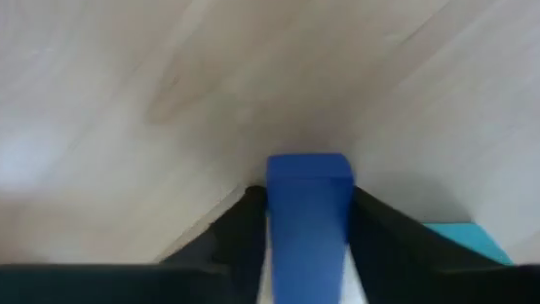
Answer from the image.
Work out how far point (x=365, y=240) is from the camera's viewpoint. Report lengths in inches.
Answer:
approximately 3.3 in
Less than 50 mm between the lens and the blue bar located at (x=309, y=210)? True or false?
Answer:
false
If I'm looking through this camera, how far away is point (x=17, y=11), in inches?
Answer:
approximately 3.3 in
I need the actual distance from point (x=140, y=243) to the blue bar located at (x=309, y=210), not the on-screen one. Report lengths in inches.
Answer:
approximately 2.8 in
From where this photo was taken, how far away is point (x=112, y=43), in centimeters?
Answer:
approximately 8.9 cm
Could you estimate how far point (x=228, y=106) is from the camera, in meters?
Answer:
approximately 0.099 m
